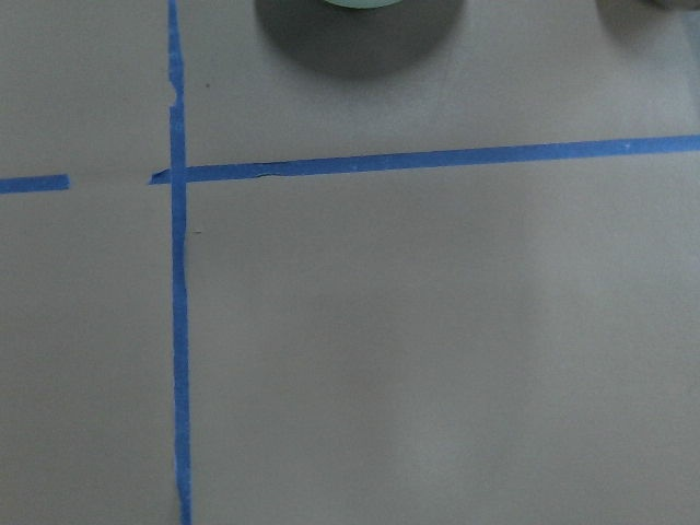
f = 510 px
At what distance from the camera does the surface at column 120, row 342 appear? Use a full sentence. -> Measured from the camera, the surface at column 120, row 342 is 321 millimeters away.
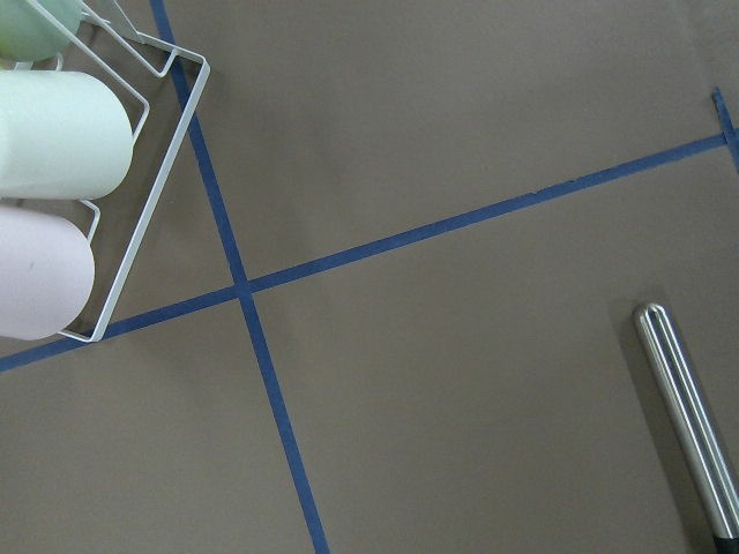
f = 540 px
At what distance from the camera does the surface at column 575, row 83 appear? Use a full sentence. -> Measured from the camera, the surface at column 575, row 83 is 422 millimeters away.
